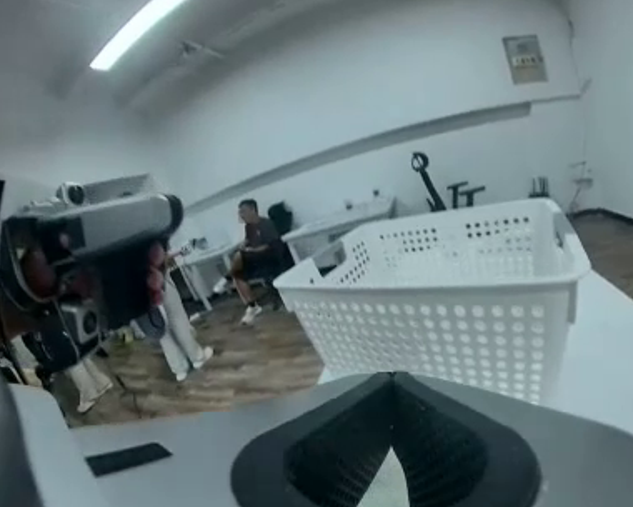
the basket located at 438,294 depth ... 0.19 metres
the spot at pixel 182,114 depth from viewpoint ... 3.27 metres
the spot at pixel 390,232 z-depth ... 0.47 metres
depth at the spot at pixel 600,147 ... 1.47 metres
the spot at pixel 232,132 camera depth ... 3.13 metres
